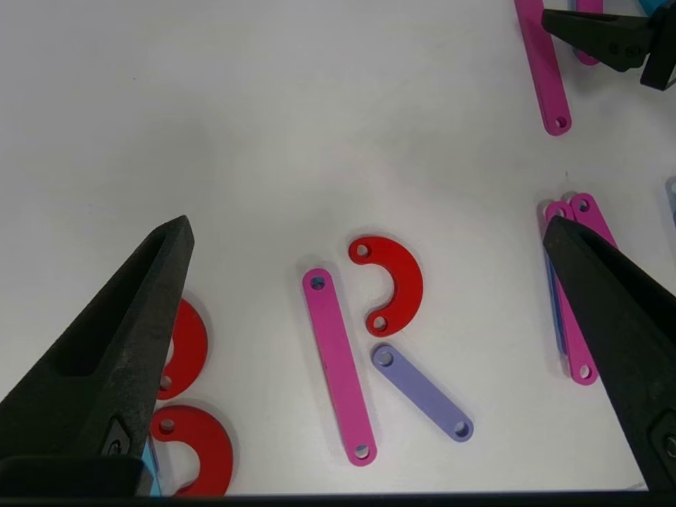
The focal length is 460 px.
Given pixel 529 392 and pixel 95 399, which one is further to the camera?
pixel 529 392

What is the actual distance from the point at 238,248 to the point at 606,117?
0.295 m

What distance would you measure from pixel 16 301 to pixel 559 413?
373 millimetres

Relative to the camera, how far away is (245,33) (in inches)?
12.53

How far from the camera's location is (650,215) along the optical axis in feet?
1.128

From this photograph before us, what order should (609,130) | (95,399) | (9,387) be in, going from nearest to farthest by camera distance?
(95,399), (9,387), (609,130)

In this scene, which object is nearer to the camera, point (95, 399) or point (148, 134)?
point (95, 399)

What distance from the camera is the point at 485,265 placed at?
1.065 ft

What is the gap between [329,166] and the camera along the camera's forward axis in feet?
1.039

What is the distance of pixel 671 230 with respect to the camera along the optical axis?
345mm

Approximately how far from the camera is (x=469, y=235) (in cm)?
32.5

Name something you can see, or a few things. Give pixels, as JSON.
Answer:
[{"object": "paired pink strips", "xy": [579, 346]}]

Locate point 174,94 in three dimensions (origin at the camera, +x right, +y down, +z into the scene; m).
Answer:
(-0.112, -0.109, 0.309)

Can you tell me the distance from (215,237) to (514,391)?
233 millimetres

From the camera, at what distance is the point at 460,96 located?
1.092 feet

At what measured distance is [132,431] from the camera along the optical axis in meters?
0.082

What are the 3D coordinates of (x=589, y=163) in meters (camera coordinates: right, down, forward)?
(0.190, -0.068, 0.341)

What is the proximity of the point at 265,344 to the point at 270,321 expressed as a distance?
16 millimetres
